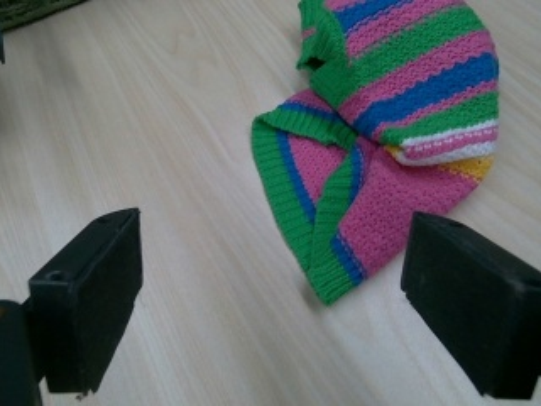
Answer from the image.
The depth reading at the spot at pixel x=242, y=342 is 184 mm.
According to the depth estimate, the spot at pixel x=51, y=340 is 61 mm from the camera.
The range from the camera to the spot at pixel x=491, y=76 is 200 mm.
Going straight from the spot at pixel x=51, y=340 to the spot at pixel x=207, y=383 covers 131 mm.
